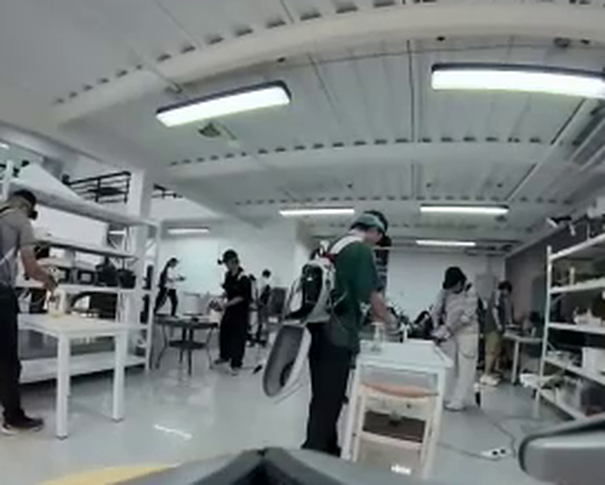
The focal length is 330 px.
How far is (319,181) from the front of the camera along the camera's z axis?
4.974 m

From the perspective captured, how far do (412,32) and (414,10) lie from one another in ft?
0.478

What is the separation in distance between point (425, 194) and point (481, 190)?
829 millimetres

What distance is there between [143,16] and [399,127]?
2.542 metres

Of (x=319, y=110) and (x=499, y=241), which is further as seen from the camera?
(x=499, y=241)

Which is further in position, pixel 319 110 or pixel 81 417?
pixel 319 110

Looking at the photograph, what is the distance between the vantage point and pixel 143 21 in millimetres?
2003

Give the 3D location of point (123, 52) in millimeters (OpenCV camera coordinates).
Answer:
(-1358, -1559, 2293)

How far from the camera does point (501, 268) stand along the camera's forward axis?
539.3 centimetres

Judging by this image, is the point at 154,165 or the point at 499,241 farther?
the point at 499,241

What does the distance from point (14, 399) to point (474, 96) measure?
417.8cm

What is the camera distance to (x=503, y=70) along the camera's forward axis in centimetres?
188.3

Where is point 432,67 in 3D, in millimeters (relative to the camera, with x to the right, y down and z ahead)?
(838, -1114, 2031)

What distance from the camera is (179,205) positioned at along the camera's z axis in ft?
17.407

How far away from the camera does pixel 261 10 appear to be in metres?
1.995

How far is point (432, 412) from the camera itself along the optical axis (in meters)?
1.670

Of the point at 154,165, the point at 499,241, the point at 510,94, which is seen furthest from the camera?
the point at 499,241

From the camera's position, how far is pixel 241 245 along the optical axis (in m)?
5.261

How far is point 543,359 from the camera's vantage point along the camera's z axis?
3.692 m

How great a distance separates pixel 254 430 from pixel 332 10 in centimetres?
302.1

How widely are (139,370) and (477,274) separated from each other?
529.4 centimetres

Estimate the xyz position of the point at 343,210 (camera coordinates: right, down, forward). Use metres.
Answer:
(0.609, -0.479, 5.011)

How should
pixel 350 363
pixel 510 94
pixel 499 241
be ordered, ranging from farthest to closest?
pixel 499 241 > pixel 510 94 > pixel 350 363
